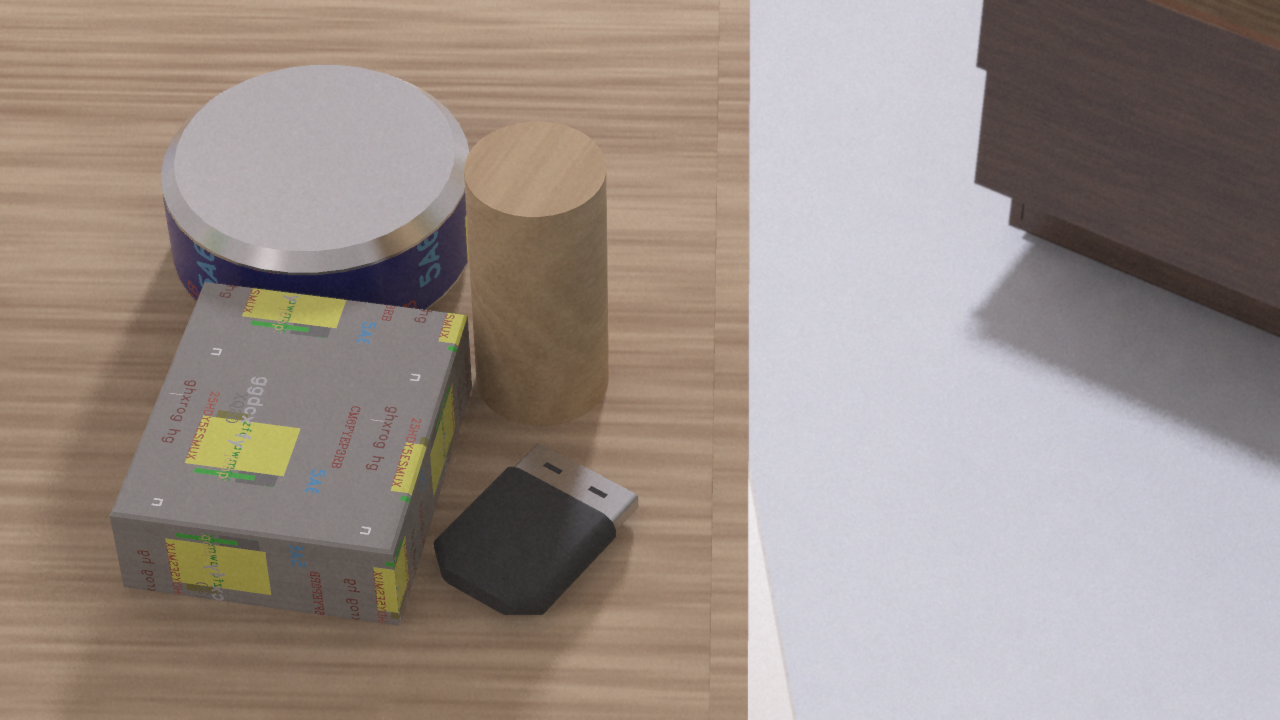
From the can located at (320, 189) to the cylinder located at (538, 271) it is 3 inches.
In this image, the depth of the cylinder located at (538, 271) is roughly 29 inches.
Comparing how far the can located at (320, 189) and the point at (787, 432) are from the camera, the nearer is the can located at (320, 189).
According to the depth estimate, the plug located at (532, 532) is 29 inches from the camera.
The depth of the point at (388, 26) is 35 inches.
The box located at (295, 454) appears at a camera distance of 29 inches.
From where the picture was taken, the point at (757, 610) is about 52 inches away.
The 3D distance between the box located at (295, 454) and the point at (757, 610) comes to 24 inches.
